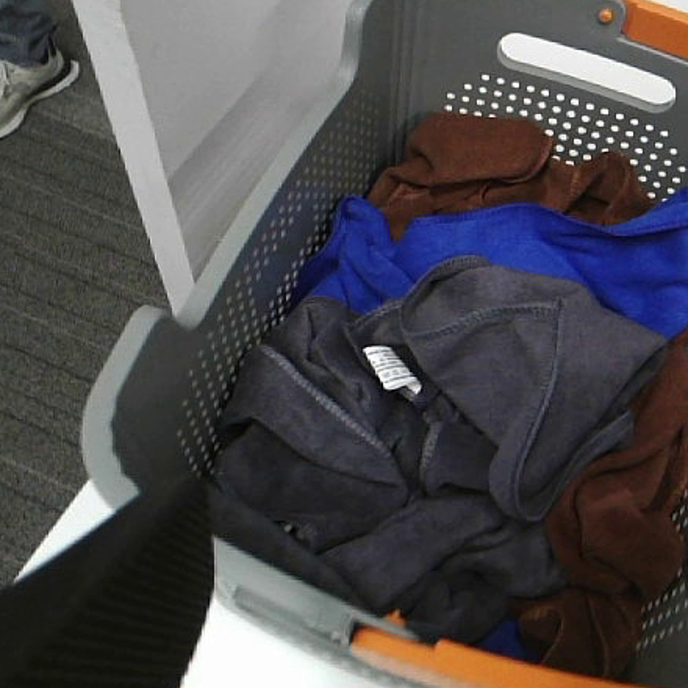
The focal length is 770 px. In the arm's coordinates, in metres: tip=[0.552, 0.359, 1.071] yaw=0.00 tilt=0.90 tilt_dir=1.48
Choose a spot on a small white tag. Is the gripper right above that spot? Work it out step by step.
Small white tag: pixel (391, 368)
Where the gripper would land: (386, 659)
Offset right in the image ≈ 0.002 m
Offset up in the image ≈ 0.152 m
Image right, in the arm's axes = (cos(yaw), sin(yaw)) = (cos(0.00), sin(0.00)) = (1.000, 0.000)
Image up, in the arm's axes = (-sin(yaw), cos(yaw)) = (0.000, 1.000)
Move = offset right * image right + offset up * image up = 0.002 * (1.000, 0.000) + 0.152 * (0.000, 1.000) = (0.002, 0.152) m
New position = tip + move = (0.552, 0.359) + (0.002, 0.152) = (0.554, 0.511) m
Length of the move = sqrt(0.002^2 + 0.152^2) = 0.152 m
Lined up (within 0.02 m)? 0.152 >= 0.02, so no
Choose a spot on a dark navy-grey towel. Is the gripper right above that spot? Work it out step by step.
Dark navy-grey towel: pixel (452, 405)
Where the gripper would land: (386, 659)
Offset right in the image ≈ 0.037 m
Offset up in the image ≈ 0.144 m
Image right, in the arm's axes = (cos(yaw), sin(yaw)) = (cos(0.00), sin(0.00)) = (1.000, 0.000)
Image up, in the arm's axes = (-sin(yaw), cos(yaw)) = (0.000, 1.000)
Move = offset right * image right + offset up * image up = 0.037 * (1.000, 0.000) + 0.144 * (0.000, 1.000) = (0.037, 0.144) m
New position = tip + move = (0.552, 0.359) + (0.037, 0.144) = (0.589, 0.503) m
Length of the move = sqrt(0.037^2 + 0.144^2) = 0.149 m
Lined up (within 0.02 m)? 0.149 >= 0.02, so no
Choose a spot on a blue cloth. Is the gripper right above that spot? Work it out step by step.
Blue cloth: pixel (609, 257)
Where the gripper would land: (386, 659)
Offset right in the image ≈ 0.143 m
Offset up in the image ≈ 0.263 m
Image right, in the arm's axes = (cos(yaw), sin(yaw)) = (cos(0.00), sin(0.00)) = (1.000, 0.000)
Image up, in the arm's axes = (-sin(yaw), cos(yaw)) = (0.000, 1.000)
Move = offset right * image right + offset up * image up = 0.143 * (1.000, 0.000) + 0.263 * (0.000, 1.000) = (0.143, 0.263) m
New position = tip + move = (0.552, 0.359) + (0.143, 0.263) = (0.695, 0.622) m
Length of the move = sqrt(0.143^2 + 0.263^2) = 0.299 m
Lined up (within 0.02 m)? 0.299 >= 0.02, so no
